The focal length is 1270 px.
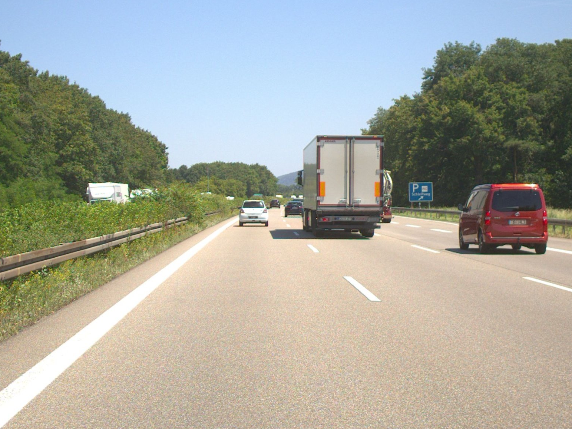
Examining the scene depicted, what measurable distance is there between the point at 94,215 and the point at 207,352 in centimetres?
1625

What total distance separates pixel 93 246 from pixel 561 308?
10411 millimetres

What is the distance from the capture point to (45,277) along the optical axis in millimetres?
17925

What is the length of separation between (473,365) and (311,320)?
4479 mm

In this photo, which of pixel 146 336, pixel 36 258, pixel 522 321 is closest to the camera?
pixel 146 336

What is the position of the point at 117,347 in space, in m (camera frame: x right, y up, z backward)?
(-1.74, -1.35, -13.04)

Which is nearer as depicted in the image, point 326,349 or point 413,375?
point 413,375

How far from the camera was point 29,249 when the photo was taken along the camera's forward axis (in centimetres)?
1874

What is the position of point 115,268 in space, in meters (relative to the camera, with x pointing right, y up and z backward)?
(-3.39, -1.06, -25.16)

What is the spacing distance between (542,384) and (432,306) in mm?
7446

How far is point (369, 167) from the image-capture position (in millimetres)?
48224

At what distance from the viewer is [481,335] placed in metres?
14.2

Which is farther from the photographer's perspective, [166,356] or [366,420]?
[166,356]

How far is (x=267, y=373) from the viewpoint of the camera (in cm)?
1095

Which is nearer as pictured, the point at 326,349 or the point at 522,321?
the point at 326,349

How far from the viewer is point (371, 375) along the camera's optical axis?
430 inches

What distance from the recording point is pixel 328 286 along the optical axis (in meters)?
21.9

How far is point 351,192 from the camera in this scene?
4825 centimetres

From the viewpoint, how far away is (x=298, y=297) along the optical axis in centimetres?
1951

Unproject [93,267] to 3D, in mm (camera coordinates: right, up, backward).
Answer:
(-3420, -929, -22529)

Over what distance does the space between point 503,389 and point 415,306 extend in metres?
7.85

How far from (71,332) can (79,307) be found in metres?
3.25

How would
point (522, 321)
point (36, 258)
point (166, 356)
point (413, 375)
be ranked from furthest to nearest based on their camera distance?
1. point (36, 258)
2. point (522, 321)
3. point (166, 356)
4. point (413, 375)
